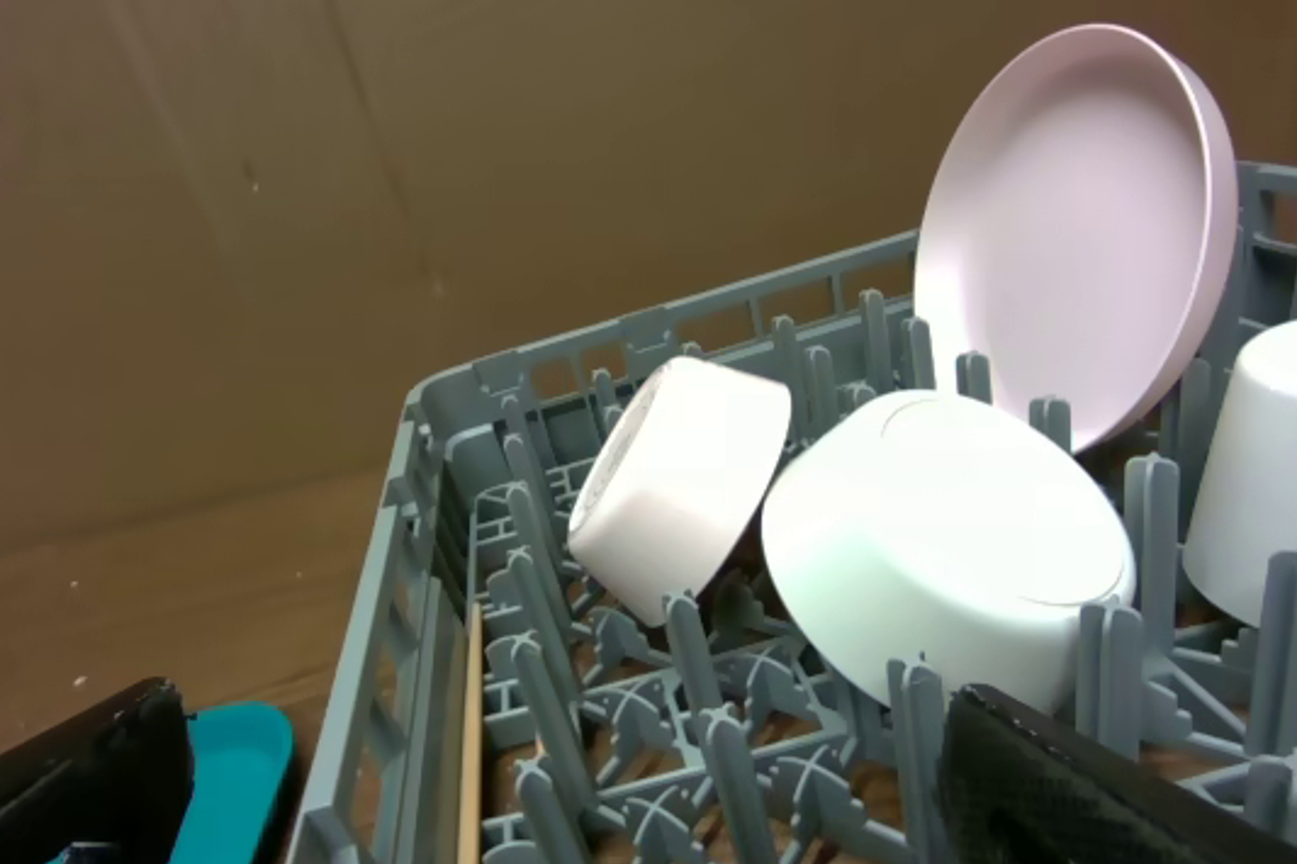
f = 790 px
What's the grasp width for the bowl at 959,560? Tell me briefly.
=> Something like 0.099m.
Checking: how far is the bowl at 959,560 from my camera right now? Tell me briefly.
=> Depth: 0.234m.
